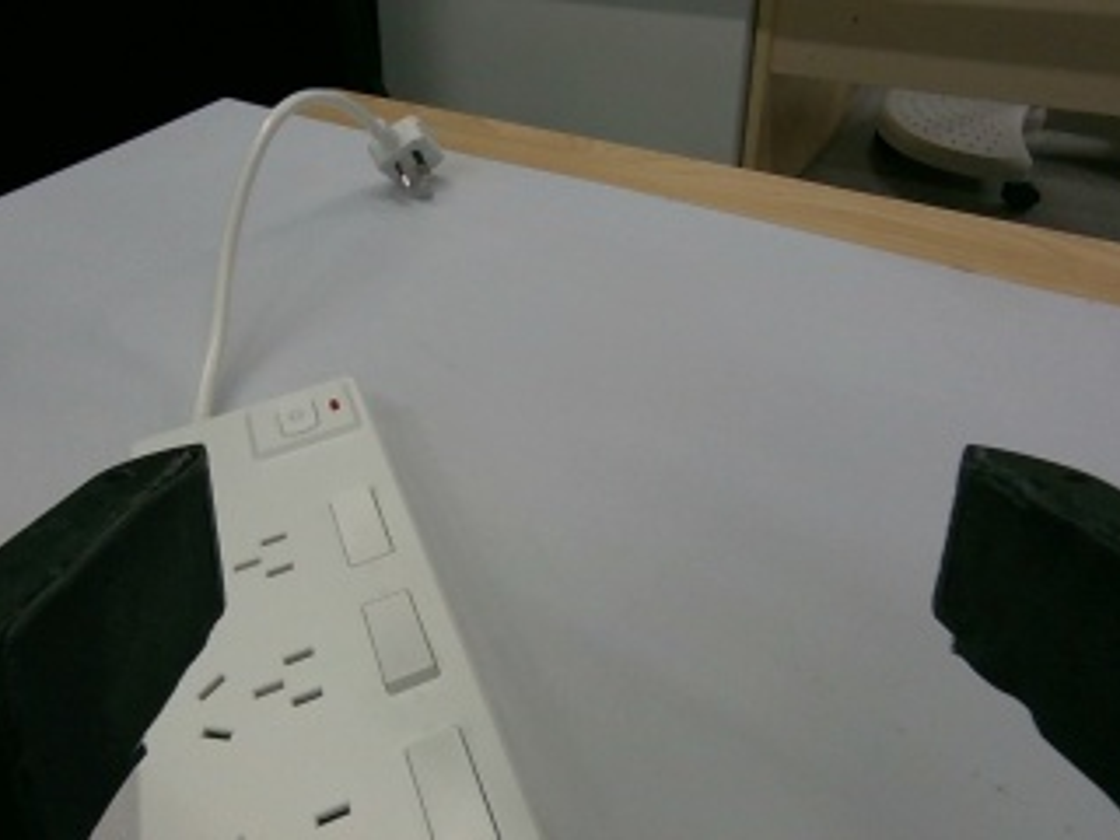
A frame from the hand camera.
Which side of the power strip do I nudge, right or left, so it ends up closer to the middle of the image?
left

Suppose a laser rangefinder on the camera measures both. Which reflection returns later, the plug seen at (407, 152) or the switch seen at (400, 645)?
the plug

